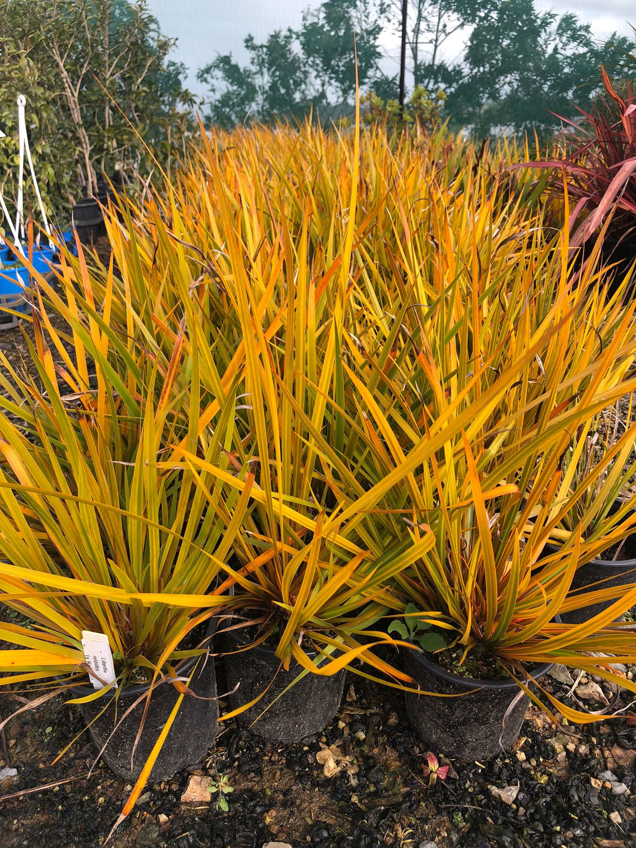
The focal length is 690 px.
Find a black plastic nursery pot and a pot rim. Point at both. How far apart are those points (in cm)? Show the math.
Black plastic nursery pot: at (160, 706), depth ≈ 83.5 cm
Pot rim: at (479, 682), depth ≈ 82.1 cm
Gap across the image ≈ 38.4 cm
Depth gap = 83.5 - 82.1 = 1.4 cm
Distance = √(gap across the image² + depth gap²) = √(38.4² + 1.4²) = 38.4 cm
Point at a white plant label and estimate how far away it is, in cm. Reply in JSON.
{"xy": [98, 657], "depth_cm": 75.6}
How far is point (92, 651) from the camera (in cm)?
75.3
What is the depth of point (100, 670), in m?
0.768
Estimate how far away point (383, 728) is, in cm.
96.5
